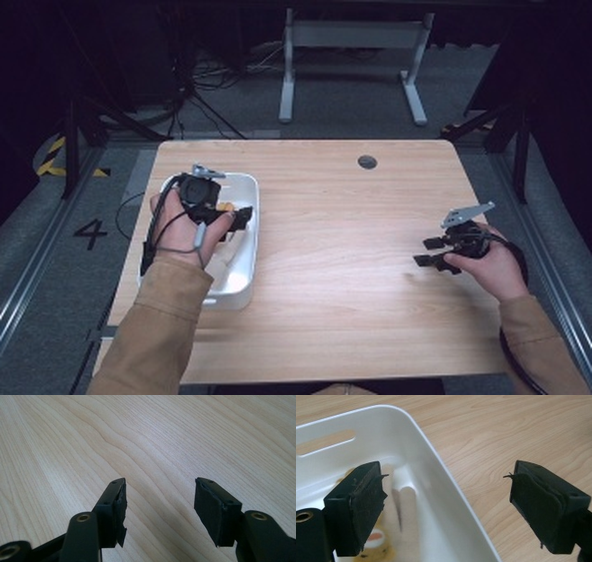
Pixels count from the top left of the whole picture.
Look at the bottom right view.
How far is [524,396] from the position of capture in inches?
16.21

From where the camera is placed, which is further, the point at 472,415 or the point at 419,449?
the point at 472,415

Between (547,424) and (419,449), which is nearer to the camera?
(419,449)

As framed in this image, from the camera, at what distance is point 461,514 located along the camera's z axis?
0.634ft

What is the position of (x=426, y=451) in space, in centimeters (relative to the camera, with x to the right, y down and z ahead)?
(-2.0, -2.9, 21.6)

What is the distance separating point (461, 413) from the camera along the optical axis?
14.33 inches

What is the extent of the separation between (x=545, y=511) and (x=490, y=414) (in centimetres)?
32.5

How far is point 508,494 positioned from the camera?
298mm

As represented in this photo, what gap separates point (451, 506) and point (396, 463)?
0.417 feet

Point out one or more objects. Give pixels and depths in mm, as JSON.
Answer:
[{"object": "white tub", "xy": [454, 518], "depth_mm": 211}, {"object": "soft toy", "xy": [379, 544], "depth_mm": 198}]

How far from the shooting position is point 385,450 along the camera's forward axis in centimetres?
28.3

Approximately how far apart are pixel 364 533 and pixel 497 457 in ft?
0.93

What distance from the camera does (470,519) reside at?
0.590 feet

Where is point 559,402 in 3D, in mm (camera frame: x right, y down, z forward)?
(244, -160, 420)

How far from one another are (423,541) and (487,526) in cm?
8.9

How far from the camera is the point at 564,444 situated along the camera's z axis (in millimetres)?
363

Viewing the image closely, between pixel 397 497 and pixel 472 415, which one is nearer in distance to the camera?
pixel 397 497

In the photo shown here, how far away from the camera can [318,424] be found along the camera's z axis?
0.20 metres
